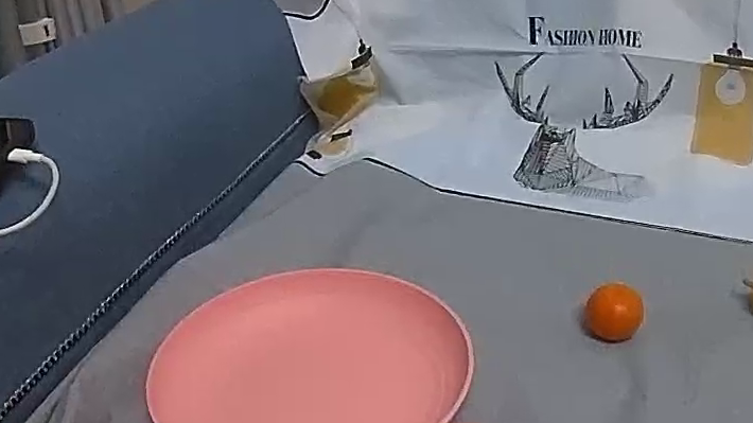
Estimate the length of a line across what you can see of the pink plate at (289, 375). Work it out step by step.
Actual size: about 20.0 cm
Edge pixels: (151, 416), (467, 335)
Apparent size = sqrt((467 - 151)^2 + (416 - 335)^2) = 326 px
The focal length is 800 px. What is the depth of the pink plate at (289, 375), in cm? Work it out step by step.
Distance from the camera = focal length * actual size / apparent size = 800 * 20.0 / 326 = 49.1 cm
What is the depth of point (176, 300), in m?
0.536
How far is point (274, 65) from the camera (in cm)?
70.8
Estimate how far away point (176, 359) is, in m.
0.490
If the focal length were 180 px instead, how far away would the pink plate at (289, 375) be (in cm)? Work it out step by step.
Distance from the camera = focal length * actual size / apparent size = 180 * 20.0 / 326 = 11.0 cm
